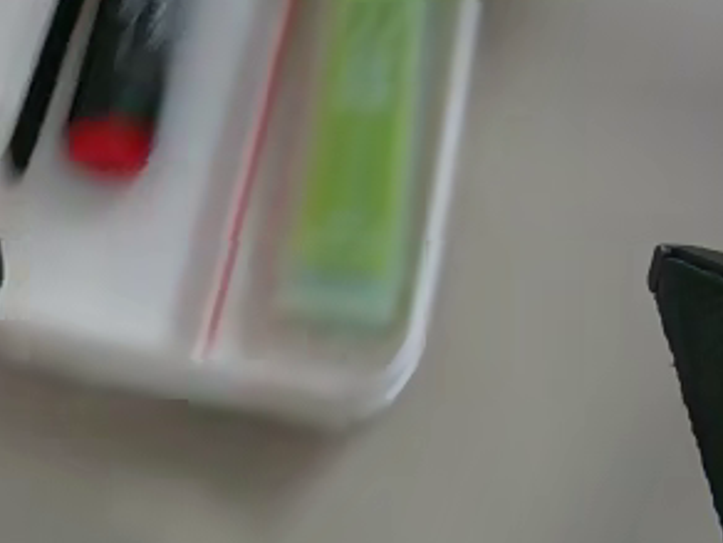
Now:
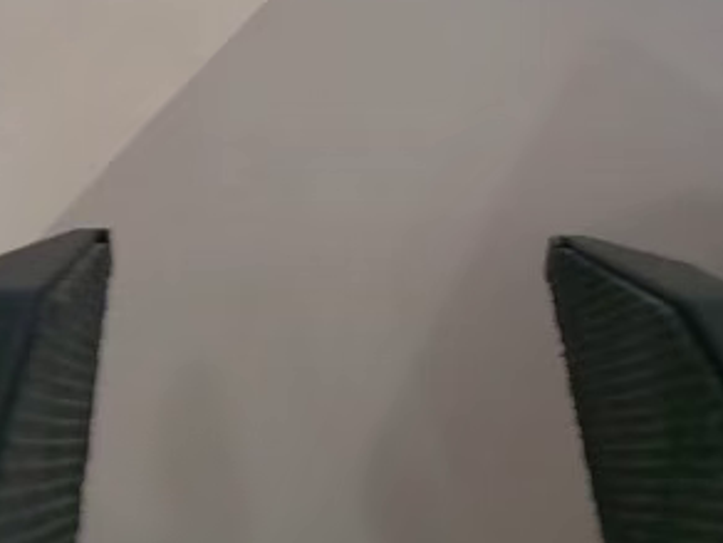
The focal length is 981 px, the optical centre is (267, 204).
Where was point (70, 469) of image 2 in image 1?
on the gripper
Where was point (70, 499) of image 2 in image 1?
on the gripper
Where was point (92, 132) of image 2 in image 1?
out of view
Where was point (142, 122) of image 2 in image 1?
out of view
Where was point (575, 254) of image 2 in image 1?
on the gripper
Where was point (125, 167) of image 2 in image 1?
out of view
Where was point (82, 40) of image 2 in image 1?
out of view
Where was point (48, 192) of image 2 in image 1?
out of view
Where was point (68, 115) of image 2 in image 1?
out of view
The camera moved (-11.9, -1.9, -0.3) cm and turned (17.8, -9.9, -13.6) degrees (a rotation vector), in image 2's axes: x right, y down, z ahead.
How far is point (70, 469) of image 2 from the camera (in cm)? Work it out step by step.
Match in image 1: it moves with the camera, so can't triangulate
Depth by eye ≈ 7.9 cm
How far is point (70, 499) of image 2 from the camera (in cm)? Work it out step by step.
Match in image 1: it moves with the camera, so can't triangulate
Depth by eye ≈ 7.9 cm
